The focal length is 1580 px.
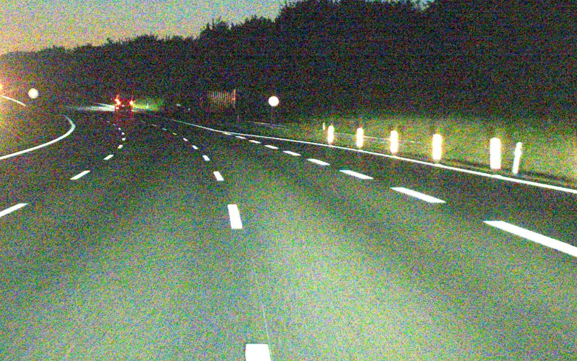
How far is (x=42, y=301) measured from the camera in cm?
1351

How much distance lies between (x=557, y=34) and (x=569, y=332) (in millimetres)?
51577

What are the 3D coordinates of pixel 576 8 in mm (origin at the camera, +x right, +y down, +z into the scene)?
(11197, -6631, 61190)

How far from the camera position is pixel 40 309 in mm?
12810

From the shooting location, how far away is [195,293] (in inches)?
554

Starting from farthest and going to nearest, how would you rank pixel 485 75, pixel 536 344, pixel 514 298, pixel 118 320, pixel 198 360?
pixel 485 75, pixel 514 298, pixel 118 320, pixel 536 344, pixel 198 360

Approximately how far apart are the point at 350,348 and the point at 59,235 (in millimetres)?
10435

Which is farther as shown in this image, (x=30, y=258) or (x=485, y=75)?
(x=485, y=75)

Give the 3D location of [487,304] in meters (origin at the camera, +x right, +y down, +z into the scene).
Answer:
(1.69, 1.05, 13.45)

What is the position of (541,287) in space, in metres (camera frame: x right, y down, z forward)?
(2.37, 0.99, 14.82)

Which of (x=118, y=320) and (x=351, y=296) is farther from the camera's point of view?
(x=351, y=296)

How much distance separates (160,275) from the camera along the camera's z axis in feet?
51.1

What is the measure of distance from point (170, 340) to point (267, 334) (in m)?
0.71

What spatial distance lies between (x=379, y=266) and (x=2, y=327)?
592 cm

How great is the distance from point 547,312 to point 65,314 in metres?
3.95

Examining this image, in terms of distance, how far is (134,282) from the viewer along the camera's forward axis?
15122 millimetres

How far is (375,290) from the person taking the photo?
14544 millimetres

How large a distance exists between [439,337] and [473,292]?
2959 millimetres

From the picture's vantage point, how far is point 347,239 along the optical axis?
20.4 m

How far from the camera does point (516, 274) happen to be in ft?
52.2

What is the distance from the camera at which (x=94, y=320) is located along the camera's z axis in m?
12.2

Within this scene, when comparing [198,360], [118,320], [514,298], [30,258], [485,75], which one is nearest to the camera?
[198,360]

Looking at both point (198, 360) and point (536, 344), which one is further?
point (536, 344)
